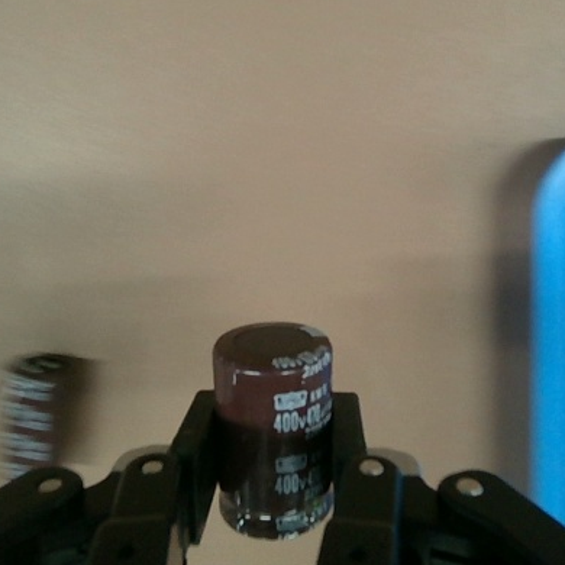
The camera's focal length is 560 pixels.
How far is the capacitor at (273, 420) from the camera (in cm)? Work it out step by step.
Real span ≈ 5.2 cm
Edge pixels: (273, 323), (273, 539)
Span in pixels = 539 − 323 = 216 px
Depth = focal length × real span / span in pixels = 560 × 5.2 / 216 = 13.5 cm
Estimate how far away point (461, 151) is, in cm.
27.3
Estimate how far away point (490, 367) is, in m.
0.289
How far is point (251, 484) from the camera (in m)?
0.133
